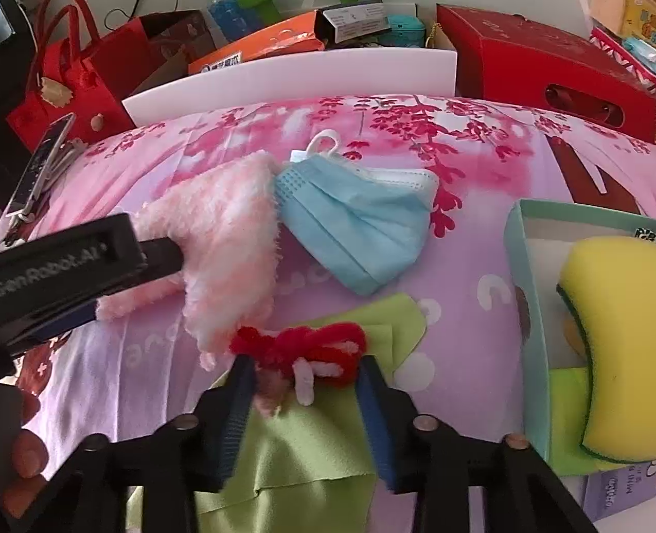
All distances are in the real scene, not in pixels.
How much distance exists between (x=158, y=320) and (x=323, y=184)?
4.66 inches

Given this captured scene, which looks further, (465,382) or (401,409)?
(465,382)

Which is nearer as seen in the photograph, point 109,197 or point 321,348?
point 321,348

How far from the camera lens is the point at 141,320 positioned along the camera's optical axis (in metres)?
0.16

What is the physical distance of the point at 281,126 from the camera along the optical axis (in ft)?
0.82

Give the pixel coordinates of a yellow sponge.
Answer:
(626, 338)

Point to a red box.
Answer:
(548, 66)

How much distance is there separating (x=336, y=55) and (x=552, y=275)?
0.27 m

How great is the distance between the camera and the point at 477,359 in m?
0.13

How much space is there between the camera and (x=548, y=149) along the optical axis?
0.20 meters

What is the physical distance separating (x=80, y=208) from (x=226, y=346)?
0.26 metres

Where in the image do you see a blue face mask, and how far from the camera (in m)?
(358,220), 0.141 m

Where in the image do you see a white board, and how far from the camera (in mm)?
(296,70), 279 mm

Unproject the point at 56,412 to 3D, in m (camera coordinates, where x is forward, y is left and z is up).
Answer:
(0.130, 0.171, -0.092)

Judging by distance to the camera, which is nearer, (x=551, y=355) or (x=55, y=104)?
(x=551, y=355)

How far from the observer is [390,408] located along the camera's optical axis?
0.08m

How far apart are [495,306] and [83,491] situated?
0.17 metres

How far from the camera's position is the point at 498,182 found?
18.7 centimetres

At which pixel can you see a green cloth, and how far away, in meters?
(311,462), 0.104 meters

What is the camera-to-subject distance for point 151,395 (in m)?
0.14

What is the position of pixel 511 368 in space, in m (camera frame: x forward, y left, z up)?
(0.125, -0.087, -0.046)

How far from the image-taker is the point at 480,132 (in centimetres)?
21.7

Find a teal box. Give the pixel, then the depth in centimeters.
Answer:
(527,328), 12.3 centimeters
